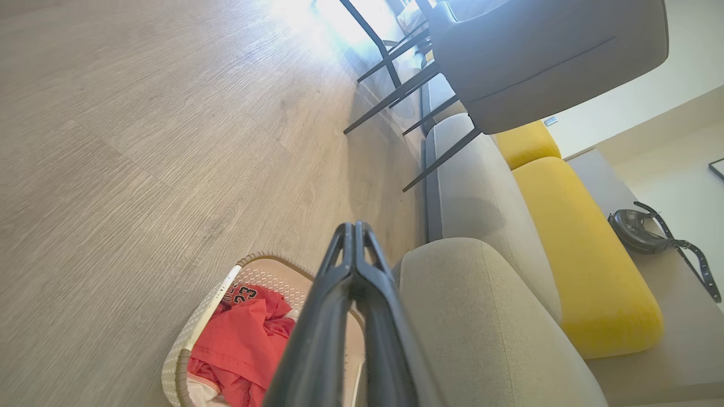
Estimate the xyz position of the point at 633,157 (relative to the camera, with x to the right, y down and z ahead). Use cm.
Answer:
(209.7, -27.4, 203.8)

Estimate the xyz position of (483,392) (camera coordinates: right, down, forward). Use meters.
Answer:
(0.210, 0.339, 0.456)

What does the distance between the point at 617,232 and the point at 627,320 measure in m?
0.679

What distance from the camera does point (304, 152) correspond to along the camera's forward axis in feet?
2.752

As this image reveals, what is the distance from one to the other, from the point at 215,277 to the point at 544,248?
154.2 centimetres

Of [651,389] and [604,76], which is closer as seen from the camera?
[604,76]

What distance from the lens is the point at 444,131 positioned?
165.0cm

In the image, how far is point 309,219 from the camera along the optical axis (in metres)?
0.733

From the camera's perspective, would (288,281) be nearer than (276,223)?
Yes

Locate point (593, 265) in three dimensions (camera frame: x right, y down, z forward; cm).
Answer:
(106.1, 33.3, 122.0)

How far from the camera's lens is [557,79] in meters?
0.813

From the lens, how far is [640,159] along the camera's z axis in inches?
80.88

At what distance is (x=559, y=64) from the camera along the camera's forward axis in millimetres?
779

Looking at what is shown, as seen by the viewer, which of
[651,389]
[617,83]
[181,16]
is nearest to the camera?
[181,16]

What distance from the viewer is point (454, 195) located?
1.208 meters

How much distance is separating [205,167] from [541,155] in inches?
83.95

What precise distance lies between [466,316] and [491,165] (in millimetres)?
903

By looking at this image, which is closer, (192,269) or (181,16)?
(192,269)

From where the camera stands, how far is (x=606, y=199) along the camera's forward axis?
1.736 meters

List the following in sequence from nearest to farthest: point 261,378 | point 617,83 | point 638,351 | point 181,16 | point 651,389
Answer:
point 261,378 → point 181,16 → point 617,83 → point 651,389 → point 638,351

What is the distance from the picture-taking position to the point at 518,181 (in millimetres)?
1849

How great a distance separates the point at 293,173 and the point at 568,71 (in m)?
0.848

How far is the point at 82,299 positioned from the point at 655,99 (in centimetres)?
304.1
